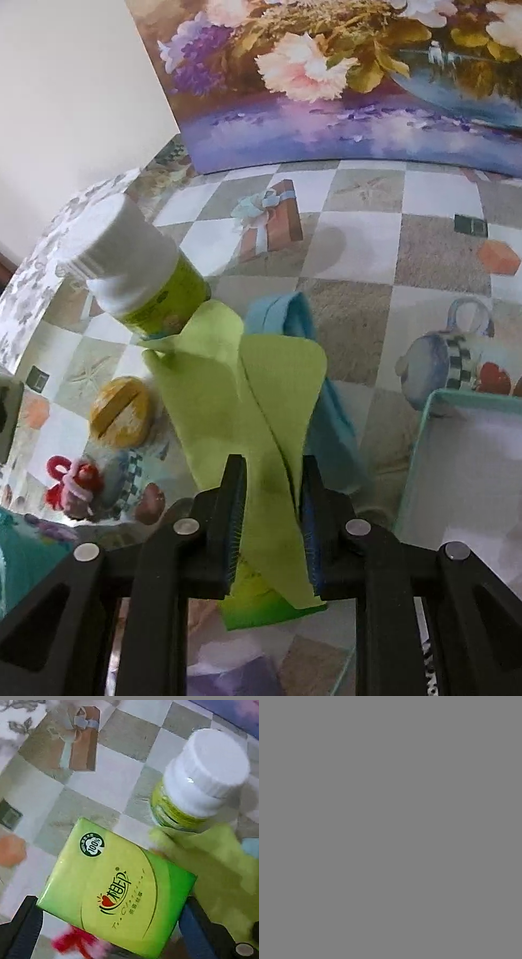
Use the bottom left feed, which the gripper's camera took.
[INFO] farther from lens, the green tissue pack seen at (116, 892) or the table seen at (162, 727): the table
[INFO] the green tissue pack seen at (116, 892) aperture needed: 60 millimetres
